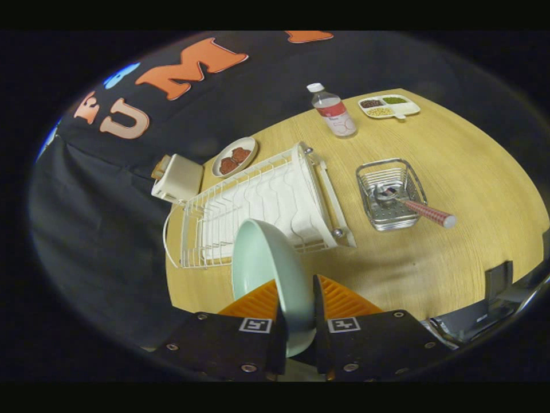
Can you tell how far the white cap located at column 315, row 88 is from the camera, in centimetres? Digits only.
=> 27.2
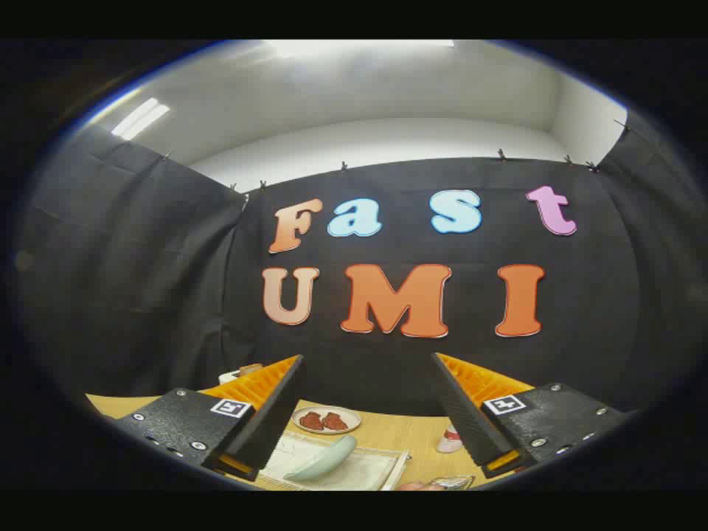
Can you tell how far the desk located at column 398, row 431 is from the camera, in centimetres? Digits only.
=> 51.2
